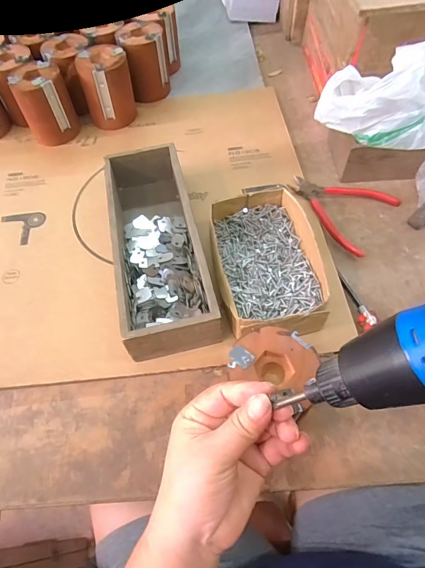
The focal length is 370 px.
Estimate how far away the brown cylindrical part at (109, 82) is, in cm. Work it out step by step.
Opposite edges: (94, 45), (120, 129)
Actual size across the view ≈ 14.5 cm
Size in pixels = √((120 − 94)² + (129 − 45)²) = 88 px
Distance = focal length × actual size ÷ size in pixels = 370 × 14.5 ÷ 88 = 61.0 cm
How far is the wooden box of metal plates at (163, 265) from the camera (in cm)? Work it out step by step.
Opposite edges: (130, 151), (177, 353)
Actual size across the view ≈ 26.0 cm
Size in pixels = √((177 − 130)² + (353 − 151)²) = 207 px
Distance = focal length × actual size ÷ size in pixels = 370 × 26.0 ÷ 207 = 46.5 cm
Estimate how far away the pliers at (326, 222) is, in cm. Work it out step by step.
Opposite edges: (290, 187), (400, 204)
Actual size across the view ≈ 15.5 cm
Size in pixels = √((400 − 290)² + (204 − 187)²) = 111 px
Distance = focal length × actual size ÷ size in pixels = 370 × 15.5 ÷ 111 = 51.7 cm
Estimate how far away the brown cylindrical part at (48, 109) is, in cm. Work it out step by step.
Opposite edges: (27, 63), (64, 144)
Actual size across the view ≈ 14.3 cm
Size in pixels = √((64 − 27)² + (144 − 63)²) = 89 px
Distance = focal length × actual size ÷ size in pixels = 370 × 14.3 ÷ 89 = 59.4 cm
